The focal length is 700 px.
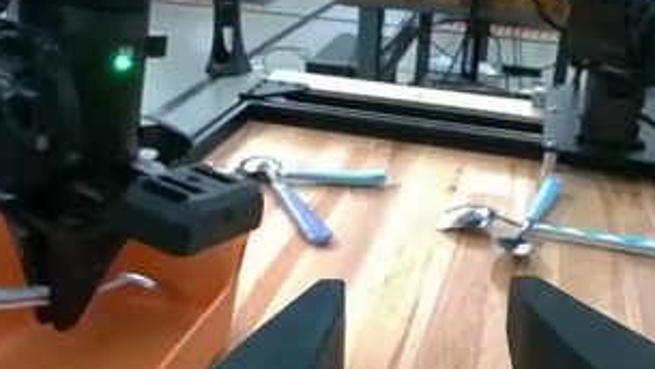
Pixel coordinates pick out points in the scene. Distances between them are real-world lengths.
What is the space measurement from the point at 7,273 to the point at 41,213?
135mm

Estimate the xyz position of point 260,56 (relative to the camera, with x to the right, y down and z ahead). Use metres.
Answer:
(-0.344, -0.676, 3.722)

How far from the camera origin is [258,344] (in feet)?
0.262

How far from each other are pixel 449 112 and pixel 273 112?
0.188 meters

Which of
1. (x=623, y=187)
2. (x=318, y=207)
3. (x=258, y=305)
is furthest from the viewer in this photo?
(x=623, y=187)

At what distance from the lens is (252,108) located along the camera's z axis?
742 mm

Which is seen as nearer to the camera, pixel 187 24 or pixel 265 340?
pixel 265 340

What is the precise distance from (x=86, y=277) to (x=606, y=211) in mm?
424

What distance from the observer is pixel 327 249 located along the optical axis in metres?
0.510

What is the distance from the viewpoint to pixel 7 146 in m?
0.261

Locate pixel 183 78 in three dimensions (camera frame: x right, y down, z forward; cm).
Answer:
(-73.1, -54.6, 363.8)

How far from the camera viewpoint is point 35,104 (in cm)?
26.2

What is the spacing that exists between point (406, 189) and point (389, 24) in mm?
1515

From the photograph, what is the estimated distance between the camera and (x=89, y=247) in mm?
311

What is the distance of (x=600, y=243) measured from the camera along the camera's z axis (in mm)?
518

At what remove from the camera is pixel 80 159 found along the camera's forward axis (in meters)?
0.286

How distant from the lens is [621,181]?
0.626 metres

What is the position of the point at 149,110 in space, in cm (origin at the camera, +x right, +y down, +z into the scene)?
(-80.8, -33.9, 324.4)

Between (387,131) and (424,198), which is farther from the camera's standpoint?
(387,131)

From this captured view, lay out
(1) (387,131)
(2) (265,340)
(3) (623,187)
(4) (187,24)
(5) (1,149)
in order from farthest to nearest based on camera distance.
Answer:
(4) (187,24) > (1) (387,131) > (3) (623,187) > (5) (1,149) > (2) (265,340)

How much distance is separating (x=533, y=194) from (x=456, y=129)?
0.124 metres

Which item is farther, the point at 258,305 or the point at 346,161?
the point at 346,161

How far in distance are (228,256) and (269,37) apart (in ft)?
12.529
